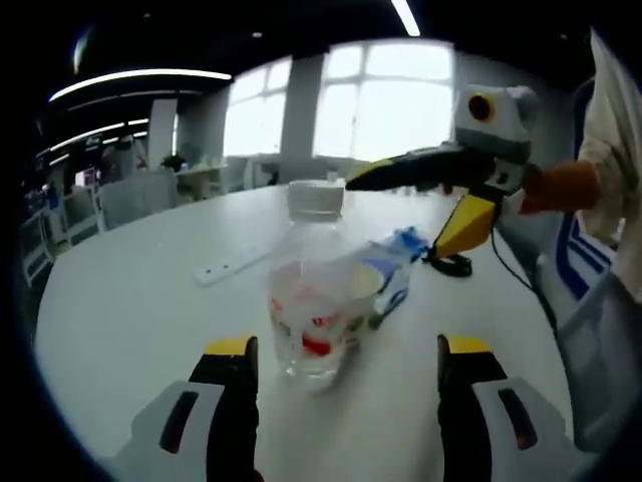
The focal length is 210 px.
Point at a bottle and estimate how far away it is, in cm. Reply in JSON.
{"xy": [308, 281], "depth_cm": 11.7}
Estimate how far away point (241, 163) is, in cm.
262.2
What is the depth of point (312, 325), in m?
0.12
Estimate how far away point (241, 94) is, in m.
2.97
